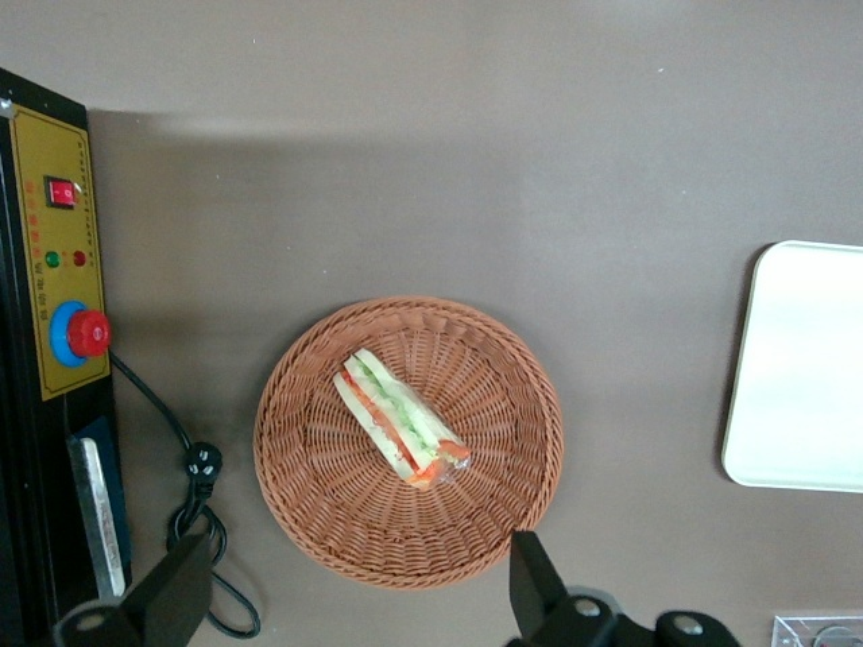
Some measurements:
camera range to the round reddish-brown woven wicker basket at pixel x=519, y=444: 53.6 centimetres.
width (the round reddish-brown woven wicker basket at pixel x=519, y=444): 29.3 centimetres.
